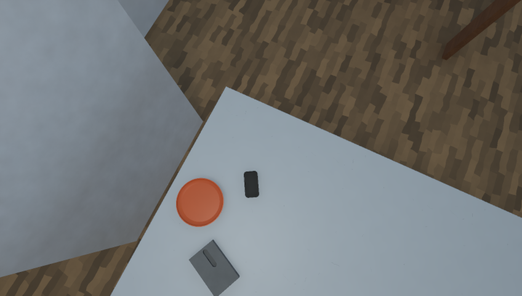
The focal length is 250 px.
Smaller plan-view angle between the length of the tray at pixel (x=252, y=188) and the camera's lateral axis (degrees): 86
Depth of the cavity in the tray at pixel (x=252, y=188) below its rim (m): 0.008
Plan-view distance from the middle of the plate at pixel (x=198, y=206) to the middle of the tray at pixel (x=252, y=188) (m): 0.158
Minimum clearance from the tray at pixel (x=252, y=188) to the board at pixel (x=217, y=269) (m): 0.150
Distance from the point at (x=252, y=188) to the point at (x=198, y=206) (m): 0.166
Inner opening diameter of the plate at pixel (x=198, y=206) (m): 0.134
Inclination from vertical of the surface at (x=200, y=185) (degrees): 89
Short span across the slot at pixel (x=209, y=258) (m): 0.013
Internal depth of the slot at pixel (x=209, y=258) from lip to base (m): 0.009
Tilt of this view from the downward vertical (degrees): 13
